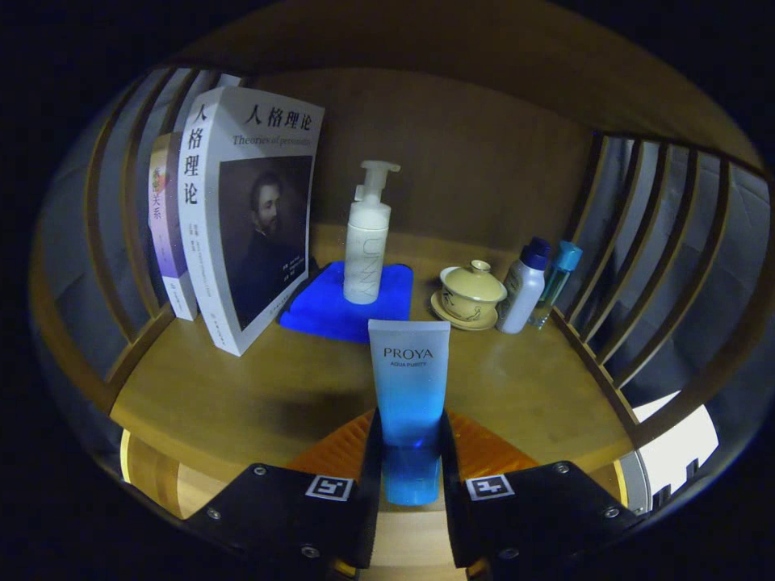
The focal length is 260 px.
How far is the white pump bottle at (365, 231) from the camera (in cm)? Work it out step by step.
Real span ~ 4.1 cm
Opposite edges: (347, 228), (387, 235)
Span in pixels = sqrt((387 - 347)**2 + (235 - 228)**2) = 41 px
Distance from the camera = focal length * real span / span in pixels = 260 * 4.1 / 41 = 26.0 cm
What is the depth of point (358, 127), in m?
0.26
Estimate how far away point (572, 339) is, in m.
0.32
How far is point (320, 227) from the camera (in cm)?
34.3
